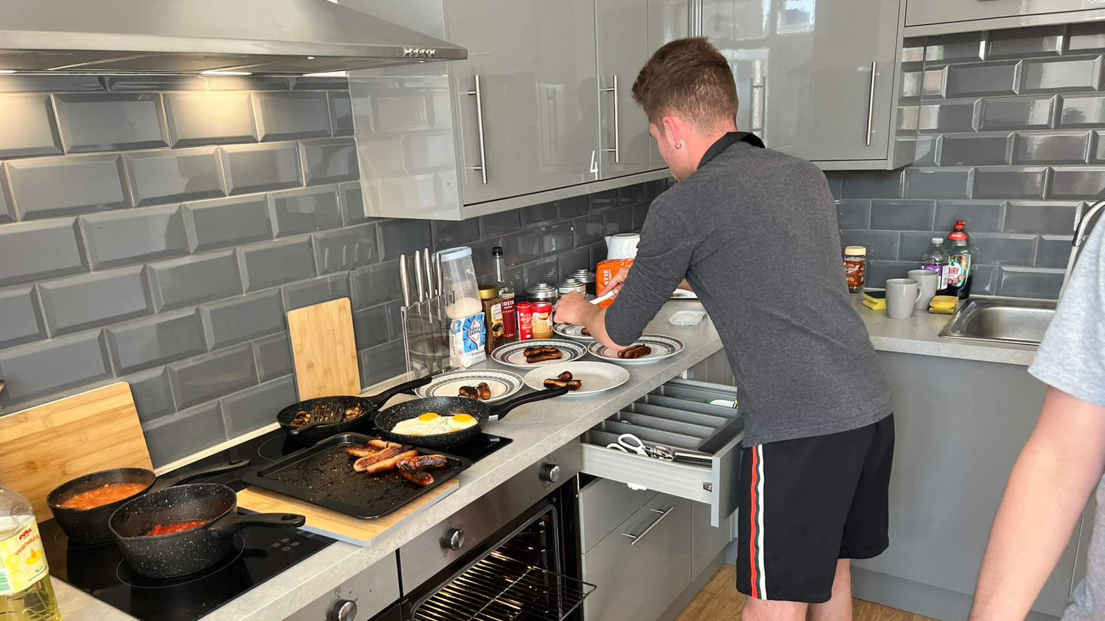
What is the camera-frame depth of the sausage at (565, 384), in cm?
185.5
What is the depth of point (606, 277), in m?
2.59
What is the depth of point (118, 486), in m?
1.26
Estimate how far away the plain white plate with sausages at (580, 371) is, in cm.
200.0
